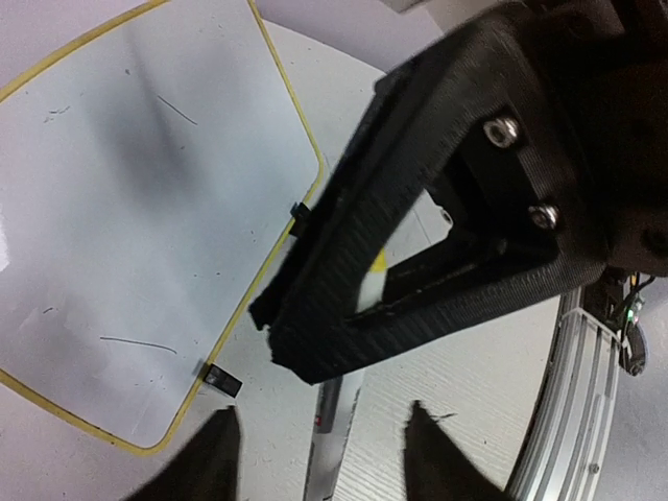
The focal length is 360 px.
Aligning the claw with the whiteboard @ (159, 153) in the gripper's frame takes 10 cm left and 5 cm up.
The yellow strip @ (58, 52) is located 20 cm from the end effector's fingertips.
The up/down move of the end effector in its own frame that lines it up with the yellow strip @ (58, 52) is 12 cm up.
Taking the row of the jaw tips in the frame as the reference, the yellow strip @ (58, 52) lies above it.
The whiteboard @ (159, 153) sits 18 cm from the gripper's fingertips.
